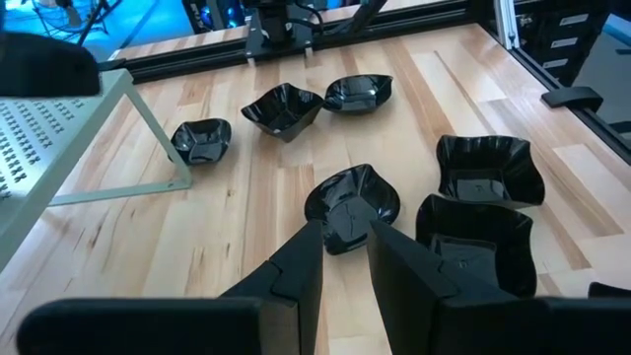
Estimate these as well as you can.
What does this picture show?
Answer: It shows a gripper's view of glossy black dishes scattered on a wooden work surface beside a pale green rack.
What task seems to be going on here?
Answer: The gripper seems to be getting ready to pick up or sort the black bowls.
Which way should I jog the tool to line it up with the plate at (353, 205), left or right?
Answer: Right
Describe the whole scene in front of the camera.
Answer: Several shiny black bowls with wavy rims are spread over a light wooden tabletop, with dark gripper fingers reaching in from the bottom. A pale green metal rack with slots stands on the left. Dark rails and other equipment are visible along the far edge, with a blue-lit area behind.
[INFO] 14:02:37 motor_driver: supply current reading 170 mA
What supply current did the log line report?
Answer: The log line reported a supply current of 170 mA.
